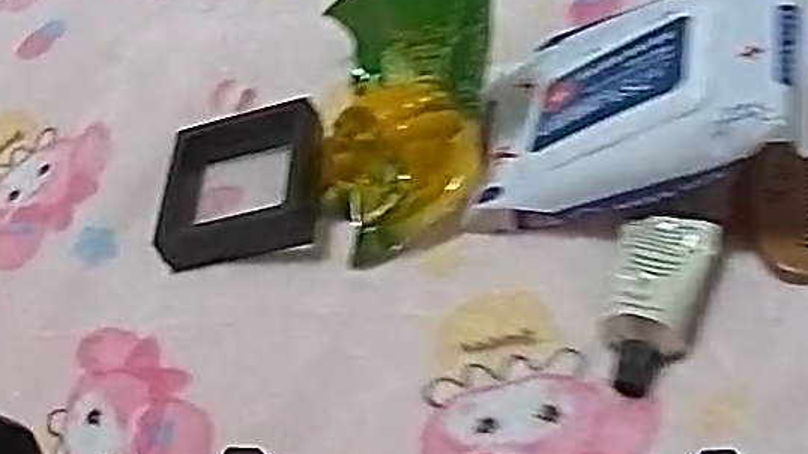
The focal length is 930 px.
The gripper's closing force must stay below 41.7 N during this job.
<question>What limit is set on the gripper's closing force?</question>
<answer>Below 41.7 N</answer>
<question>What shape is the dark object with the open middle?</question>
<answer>A square frame</answer>
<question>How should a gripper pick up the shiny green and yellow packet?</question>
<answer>Gently, without crushing it</answer>
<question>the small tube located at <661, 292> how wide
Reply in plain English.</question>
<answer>It measures about 32 mm.</answer>
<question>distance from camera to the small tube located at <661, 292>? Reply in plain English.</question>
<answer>It's about 318 mm away.</answer>
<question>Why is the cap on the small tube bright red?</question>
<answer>The cap on the small tube is actually black, not bright red.</answer>
